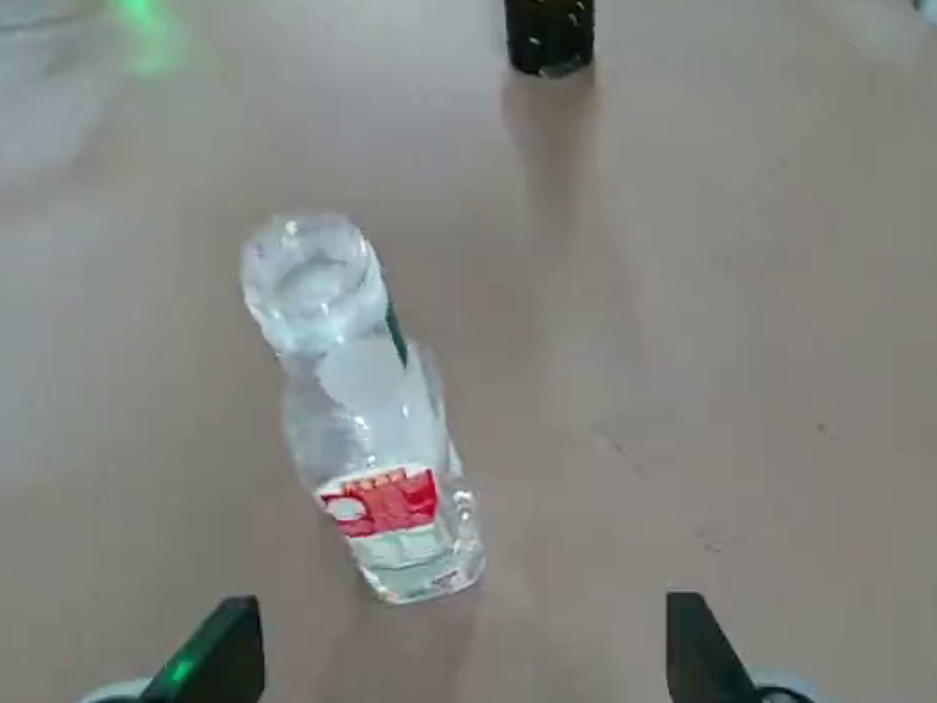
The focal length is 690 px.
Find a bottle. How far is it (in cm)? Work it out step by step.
Position in the image: (373, 451)
Edges: (285, 428), (440, 382)
Span in the image = sqrt((440 - 285)**2 + (428 - 382)**2) = 162 px
Real span ~ 6.1 cm
Depth = focal length * real span / span in the image = 690 * 6.1 / 162 = 26.0 cm
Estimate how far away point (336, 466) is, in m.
0.240
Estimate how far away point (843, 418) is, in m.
0.379
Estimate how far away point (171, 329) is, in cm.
47.6
